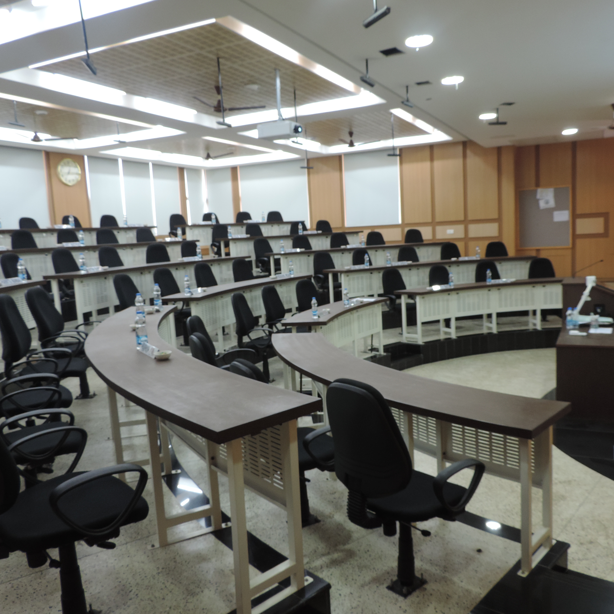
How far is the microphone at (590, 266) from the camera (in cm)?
759.8
